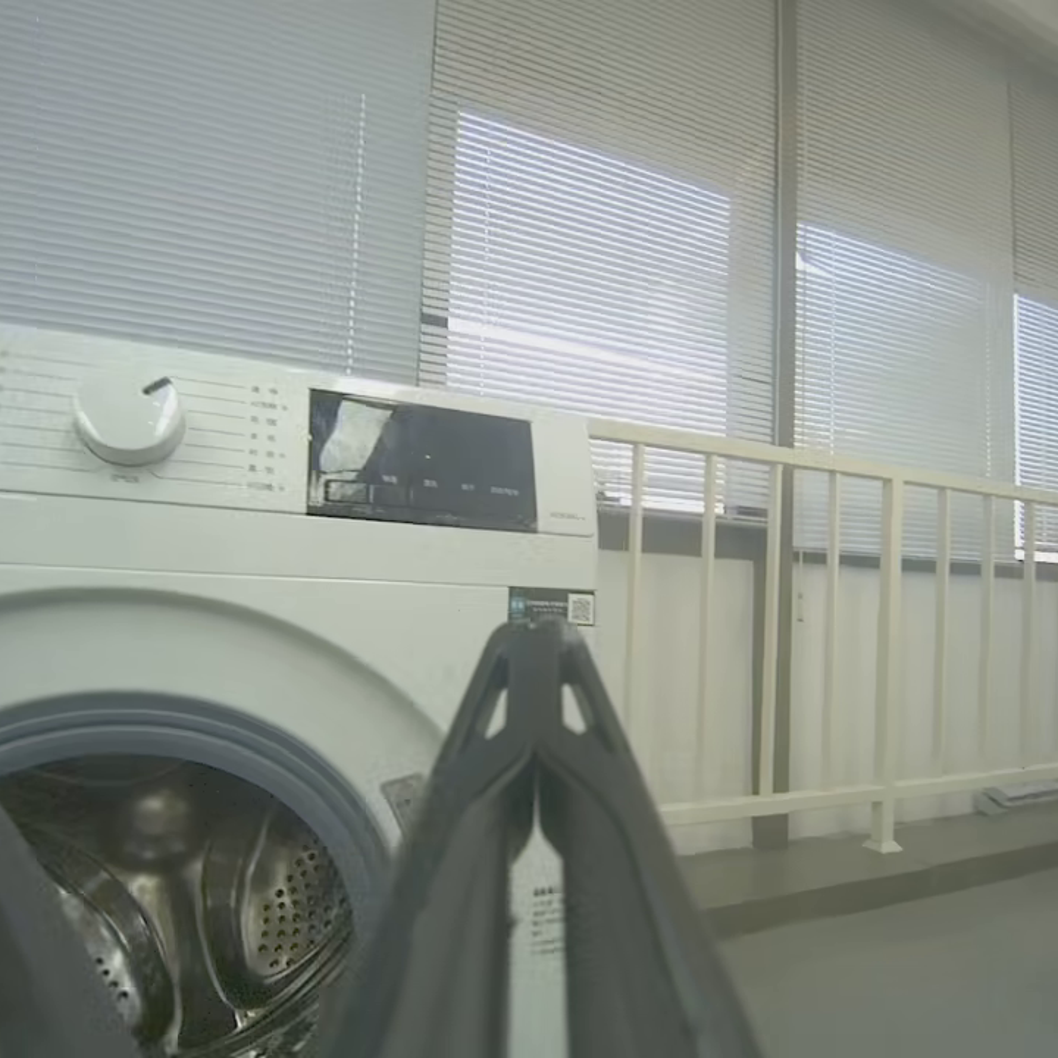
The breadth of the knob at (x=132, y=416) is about 0.056 m.
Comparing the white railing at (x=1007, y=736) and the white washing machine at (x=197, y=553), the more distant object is the white railing.
